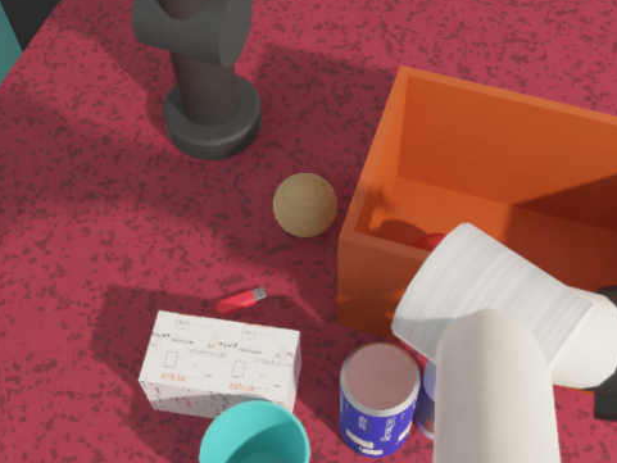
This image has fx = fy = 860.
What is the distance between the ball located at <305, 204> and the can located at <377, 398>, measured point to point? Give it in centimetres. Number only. 24.2
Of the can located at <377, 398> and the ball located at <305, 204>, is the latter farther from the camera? Yes.
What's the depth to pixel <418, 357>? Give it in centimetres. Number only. 84.3
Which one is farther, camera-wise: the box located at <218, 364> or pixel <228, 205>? pixel <228, 205>
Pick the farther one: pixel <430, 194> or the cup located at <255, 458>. pixel <430, 194>
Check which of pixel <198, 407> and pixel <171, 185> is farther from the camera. pixel <171, 185>
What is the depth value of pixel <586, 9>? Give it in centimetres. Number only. 108.1
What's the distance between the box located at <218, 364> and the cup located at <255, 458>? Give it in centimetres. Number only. 10.0
